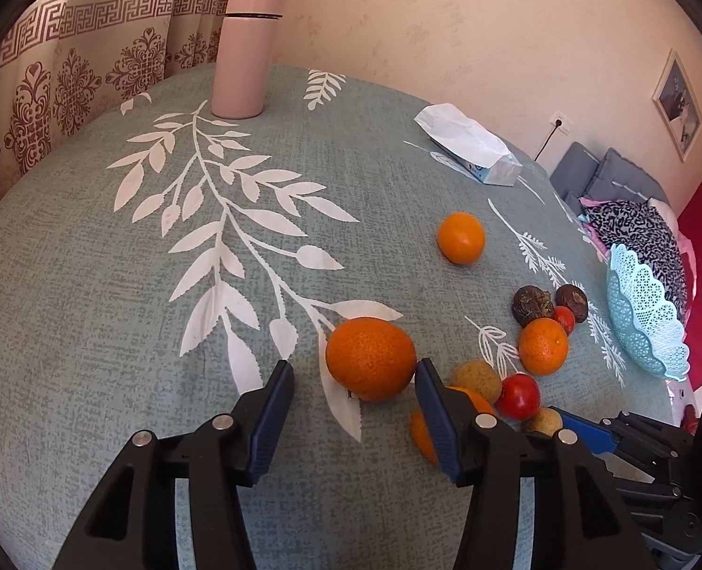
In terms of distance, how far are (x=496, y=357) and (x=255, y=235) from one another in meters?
0.175

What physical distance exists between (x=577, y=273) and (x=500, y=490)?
36.9cm

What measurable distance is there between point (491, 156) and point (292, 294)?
30.4 centimetres

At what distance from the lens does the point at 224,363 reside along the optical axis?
0.392ft

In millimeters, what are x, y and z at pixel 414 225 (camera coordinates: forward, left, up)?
(230, -51, 49)

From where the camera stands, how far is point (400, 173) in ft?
0.902

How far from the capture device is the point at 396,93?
0.432 metres

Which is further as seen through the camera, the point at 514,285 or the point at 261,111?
the point at 261,111

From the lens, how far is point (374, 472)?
105mm

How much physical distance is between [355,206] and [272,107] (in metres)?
0.224

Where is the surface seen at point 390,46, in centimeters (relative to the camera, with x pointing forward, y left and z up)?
(84.7, -15.3, 94.8)

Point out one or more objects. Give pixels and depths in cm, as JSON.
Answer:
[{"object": "orange", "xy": [370, 358], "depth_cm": 10.9}]

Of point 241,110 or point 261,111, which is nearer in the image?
point 241,110

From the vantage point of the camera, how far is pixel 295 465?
0.099m

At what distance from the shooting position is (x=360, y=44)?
83.6cm

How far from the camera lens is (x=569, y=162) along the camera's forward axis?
47.59 inches

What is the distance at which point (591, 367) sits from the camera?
0.629ft

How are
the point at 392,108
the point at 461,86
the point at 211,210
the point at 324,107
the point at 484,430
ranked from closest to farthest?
the point at 484,430 < the point at 211,210 < the point at 324,107 < the point at 392,108 < the point at 461,86
